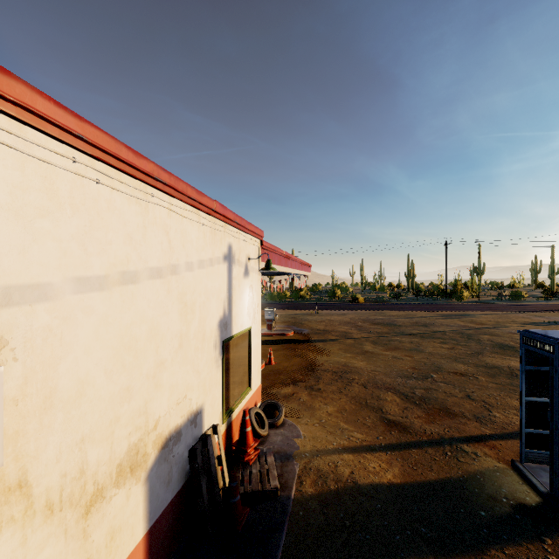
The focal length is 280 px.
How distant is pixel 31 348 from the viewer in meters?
2.03

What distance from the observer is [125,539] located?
2.91 m

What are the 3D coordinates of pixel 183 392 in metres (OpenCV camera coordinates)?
(-1.37, 1.62, 4.00)

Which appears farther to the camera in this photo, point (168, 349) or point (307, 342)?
point (307, 342)

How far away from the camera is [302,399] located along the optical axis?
8.55 meters

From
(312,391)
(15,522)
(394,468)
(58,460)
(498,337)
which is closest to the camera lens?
(15,522)

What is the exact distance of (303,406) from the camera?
8125mm

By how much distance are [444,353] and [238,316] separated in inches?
466

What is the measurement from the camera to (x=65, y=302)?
2.28 m

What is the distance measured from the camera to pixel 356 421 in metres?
7.29

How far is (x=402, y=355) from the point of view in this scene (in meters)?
13.5

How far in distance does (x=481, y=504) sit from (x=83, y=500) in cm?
576

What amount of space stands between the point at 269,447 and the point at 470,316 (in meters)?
24.0

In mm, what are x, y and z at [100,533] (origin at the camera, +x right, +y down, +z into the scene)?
(-1671, 2374, 2615)

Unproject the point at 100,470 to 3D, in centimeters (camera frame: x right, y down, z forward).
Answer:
(-167, 179, 262)

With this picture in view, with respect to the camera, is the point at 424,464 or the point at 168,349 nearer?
the point at 168,349

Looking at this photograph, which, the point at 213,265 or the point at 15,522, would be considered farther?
the point at 213,265

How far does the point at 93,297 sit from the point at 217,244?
2.76m

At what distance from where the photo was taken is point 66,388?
2.29 metres

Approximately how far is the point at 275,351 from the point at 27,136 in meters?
13.4

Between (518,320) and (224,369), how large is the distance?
24641 mm

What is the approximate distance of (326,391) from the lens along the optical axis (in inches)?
360

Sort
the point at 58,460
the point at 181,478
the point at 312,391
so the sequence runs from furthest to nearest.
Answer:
the point at 312,391
the point at 181,478
the point at 58,460
